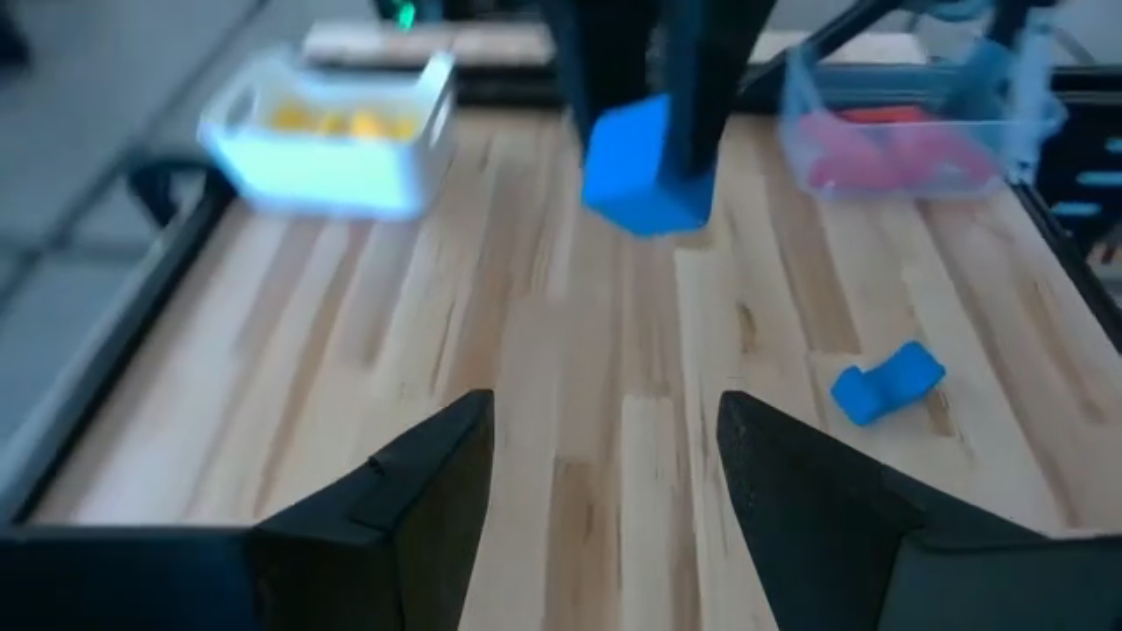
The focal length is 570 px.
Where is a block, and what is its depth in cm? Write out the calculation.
Location: (870, 393)
Opposite edges: (838, 404), (935, 360)
Size in the image = √((935 - 838)² + (404 - 360)²) = 107 px
Physical size ≈ 6.7 cm
Distance from the camera = focal length · physical size / size in the image = 570 · 6.7 / 107 = 35.7 cm
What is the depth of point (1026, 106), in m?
0.491
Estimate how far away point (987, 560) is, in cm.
5.1
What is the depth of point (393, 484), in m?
0.068
